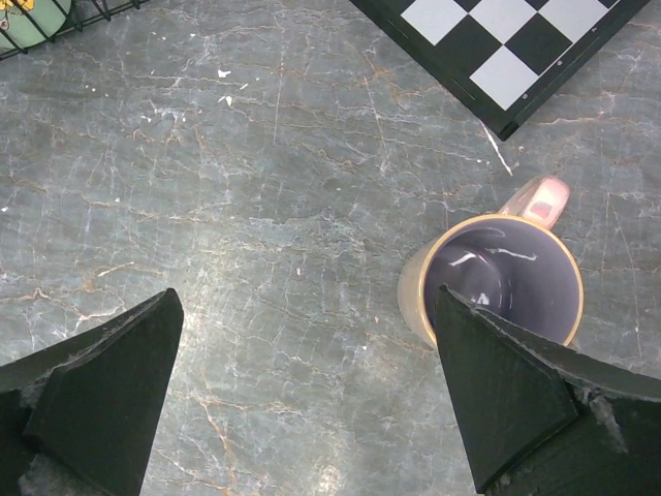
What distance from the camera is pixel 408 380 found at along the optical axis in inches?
13.81

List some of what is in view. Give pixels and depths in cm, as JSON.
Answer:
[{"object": "beige-pink mug", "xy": [495, 290], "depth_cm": 35.2}]

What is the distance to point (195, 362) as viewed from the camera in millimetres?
359

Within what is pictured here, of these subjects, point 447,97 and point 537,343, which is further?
point 447,97

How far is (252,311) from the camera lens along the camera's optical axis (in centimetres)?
36.1

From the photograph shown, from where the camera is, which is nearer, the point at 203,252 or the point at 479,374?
the point at 479,374

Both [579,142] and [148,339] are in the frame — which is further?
[579,142]

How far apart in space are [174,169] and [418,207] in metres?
0.21

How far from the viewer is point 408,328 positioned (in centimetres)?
35.4

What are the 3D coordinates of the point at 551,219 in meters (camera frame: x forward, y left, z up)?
(0.257, -0.124, 0.016)

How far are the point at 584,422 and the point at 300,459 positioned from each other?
318 millimetres

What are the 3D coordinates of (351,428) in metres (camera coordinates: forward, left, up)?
(0.349, -0.016, -0.141)

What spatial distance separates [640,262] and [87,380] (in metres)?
0.39

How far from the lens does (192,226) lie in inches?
14.58

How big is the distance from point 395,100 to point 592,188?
0.559 feet

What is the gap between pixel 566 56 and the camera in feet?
1.09

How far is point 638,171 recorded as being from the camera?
0.36 m

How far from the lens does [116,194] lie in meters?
0.38
